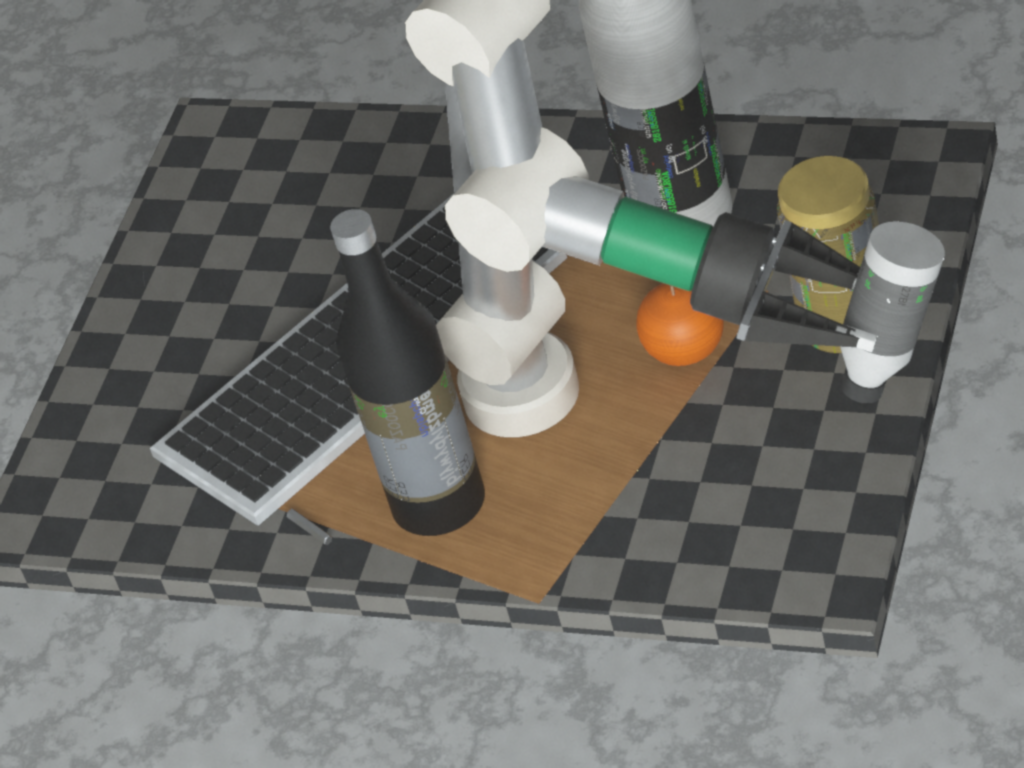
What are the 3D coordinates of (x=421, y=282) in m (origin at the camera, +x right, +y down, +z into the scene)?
(-0.075, -0.084, 2.762)

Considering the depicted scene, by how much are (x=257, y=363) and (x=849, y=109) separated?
1.365 metres

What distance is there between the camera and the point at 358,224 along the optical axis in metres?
2.398

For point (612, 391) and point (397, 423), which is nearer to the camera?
point (397, 423)

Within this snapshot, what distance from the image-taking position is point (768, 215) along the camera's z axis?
9.062 ft

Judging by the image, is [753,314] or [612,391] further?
[612,391]

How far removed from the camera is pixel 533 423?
2.627 metres

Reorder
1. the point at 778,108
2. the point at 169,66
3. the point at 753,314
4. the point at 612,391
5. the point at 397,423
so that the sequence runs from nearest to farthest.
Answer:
the point at 753,314
the point at 397,423
the point at 612,391
the point at 778,108
the point at 169,66

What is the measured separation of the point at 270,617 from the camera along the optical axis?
3.545 metres

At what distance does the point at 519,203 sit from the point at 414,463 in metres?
0.295

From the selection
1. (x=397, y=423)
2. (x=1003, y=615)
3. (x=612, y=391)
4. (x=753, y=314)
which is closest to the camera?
(x=753, y=314)

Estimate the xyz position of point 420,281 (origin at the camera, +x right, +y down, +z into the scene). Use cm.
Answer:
(-7.6, -8.5, 276.3)

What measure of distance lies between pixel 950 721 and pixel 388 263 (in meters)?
0.844

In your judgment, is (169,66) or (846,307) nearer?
(846,307)

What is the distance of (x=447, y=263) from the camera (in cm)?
277.2

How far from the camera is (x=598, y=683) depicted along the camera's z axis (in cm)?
339.5

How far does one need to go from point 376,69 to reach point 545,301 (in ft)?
5.242

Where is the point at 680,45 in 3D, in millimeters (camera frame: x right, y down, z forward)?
(132, -266, 2618)

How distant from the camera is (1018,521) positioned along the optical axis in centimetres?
343.5

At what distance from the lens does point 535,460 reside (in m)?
2.620

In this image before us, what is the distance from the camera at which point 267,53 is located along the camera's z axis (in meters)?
4.207

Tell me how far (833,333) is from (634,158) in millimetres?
448

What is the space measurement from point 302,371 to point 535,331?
0.758 feet
